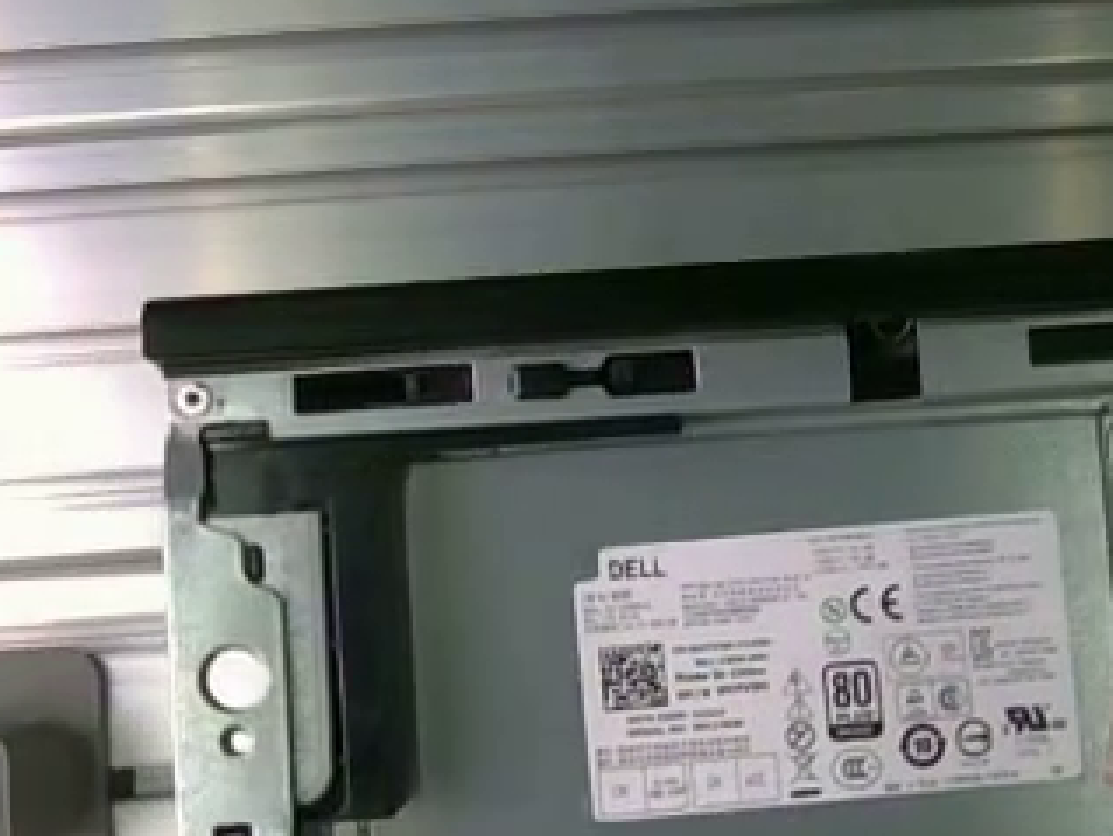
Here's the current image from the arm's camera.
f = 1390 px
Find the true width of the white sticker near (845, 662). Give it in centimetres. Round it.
4 centimeters
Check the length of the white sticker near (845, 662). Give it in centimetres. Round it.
8 centimeters
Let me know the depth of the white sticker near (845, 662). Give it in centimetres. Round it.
22 centimeters
